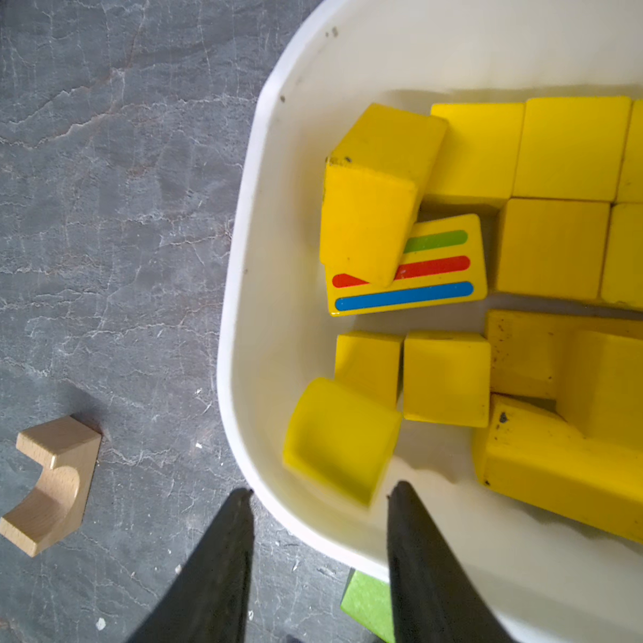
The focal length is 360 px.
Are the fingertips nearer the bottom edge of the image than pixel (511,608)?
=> No.
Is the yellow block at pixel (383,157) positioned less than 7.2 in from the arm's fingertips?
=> Yes.
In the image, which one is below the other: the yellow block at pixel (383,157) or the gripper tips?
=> The gripper tips.
